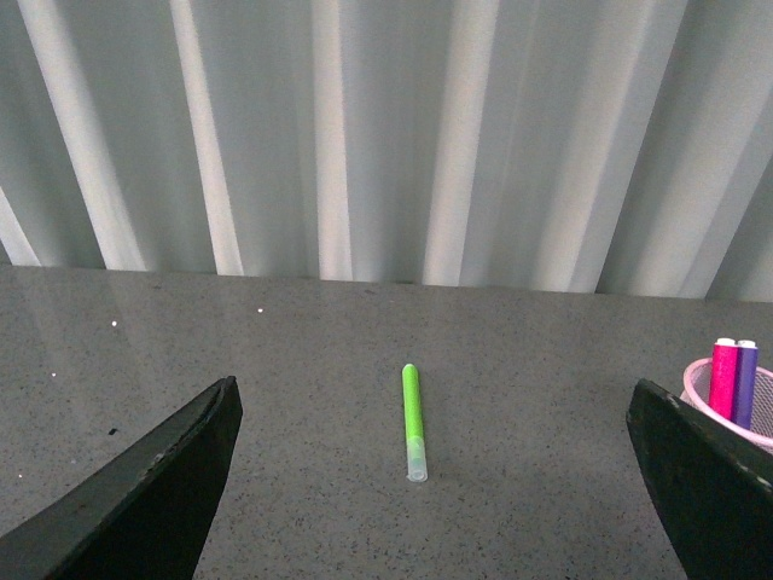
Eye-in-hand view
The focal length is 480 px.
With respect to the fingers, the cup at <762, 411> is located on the right.
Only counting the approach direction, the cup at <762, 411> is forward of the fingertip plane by 22.2 centimeters.
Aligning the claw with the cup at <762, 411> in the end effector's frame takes 30.8 centimeters to the right and 21.5 centimeters down.
